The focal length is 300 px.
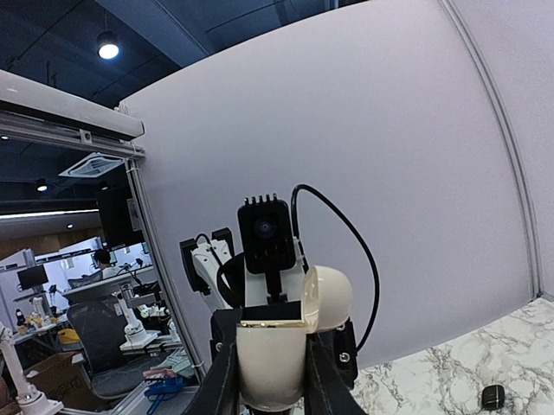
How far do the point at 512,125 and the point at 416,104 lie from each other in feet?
0.946

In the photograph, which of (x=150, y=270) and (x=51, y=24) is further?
(x=51, y=24)

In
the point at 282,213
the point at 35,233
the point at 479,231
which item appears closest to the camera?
the point at 282,213

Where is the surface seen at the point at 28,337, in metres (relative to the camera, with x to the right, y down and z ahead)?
(-2.397, 1.308, 2.081)

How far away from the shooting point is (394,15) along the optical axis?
26.14 inches

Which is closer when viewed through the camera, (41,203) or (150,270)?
(150,270)

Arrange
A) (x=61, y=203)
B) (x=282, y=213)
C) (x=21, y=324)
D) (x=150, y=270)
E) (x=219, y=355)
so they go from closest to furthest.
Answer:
(x=219, y=355), (x=282, y=213), (x=150, y=270), (x=21, y=324), (x=61, y=203)

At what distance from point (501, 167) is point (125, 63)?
3673 millimetres

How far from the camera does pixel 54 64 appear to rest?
242.8 centimetres

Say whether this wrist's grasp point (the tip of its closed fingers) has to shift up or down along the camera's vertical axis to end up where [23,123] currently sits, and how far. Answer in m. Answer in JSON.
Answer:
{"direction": "up", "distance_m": 0.202}

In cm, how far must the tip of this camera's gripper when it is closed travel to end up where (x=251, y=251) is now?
11.7

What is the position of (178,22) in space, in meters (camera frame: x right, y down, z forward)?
(-0.829, -1.669, 2.287)

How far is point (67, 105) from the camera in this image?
471 millimetres

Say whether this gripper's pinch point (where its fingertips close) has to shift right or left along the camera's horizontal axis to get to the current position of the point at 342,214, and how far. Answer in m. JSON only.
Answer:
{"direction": "right", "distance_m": 0.173}

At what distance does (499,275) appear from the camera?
635mm

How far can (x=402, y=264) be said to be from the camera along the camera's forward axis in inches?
27.08

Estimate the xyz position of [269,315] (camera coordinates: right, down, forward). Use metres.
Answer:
(0.000, 0.073, 0.191)

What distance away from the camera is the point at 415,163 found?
67.5 centimetres

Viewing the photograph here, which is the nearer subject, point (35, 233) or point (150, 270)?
point (150, 270)

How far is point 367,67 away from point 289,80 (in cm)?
20.8

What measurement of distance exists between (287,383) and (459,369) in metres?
0.639

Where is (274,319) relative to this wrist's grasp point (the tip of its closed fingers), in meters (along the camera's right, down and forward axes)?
(0.002, 0.024, 0.095)

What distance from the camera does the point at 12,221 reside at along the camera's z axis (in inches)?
134.18

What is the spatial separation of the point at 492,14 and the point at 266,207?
891 mm

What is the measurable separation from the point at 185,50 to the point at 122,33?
731mm

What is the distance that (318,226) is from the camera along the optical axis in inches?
28.50

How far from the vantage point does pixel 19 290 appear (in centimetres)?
242.9
